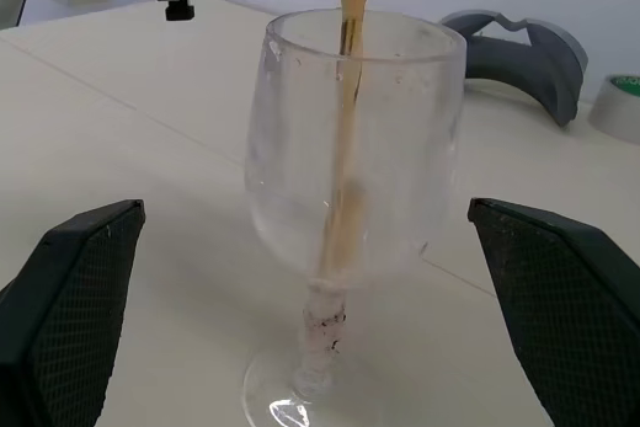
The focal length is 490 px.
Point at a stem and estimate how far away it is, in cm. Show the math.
Location: (323, 314)
Opposite edges: (302, 340), (337, 345)
Apparent size = √((337 − 302)² + (345 − 340)²) = 35 px
Physical size ≈ 1.5 cm
Depth = focal length × physical size ÷ apparent size = 490 × 1.5 ÷ 35 = 21.0 cm
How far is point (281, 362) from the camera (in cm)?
24.3
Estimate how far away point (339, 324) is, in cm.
19.8
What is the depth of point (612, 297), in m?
0.064
